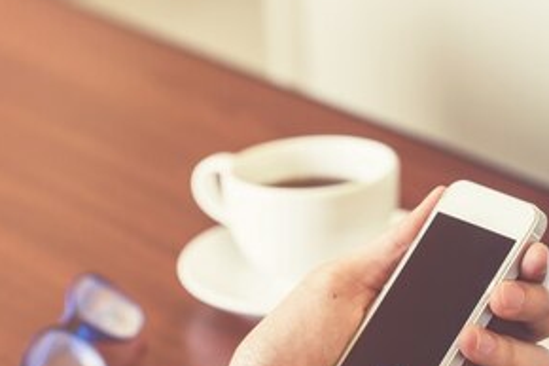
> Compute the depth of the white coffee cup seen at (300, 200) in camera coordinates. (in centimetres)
102.0 cm.
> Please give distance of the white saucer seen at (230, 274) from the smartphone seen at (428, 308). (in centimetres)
22.9 cm.
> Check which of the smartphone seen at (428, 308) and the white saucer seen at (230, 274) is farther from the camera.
The white saucer.
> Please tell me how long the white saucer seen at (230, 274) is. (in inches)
5.1 in.
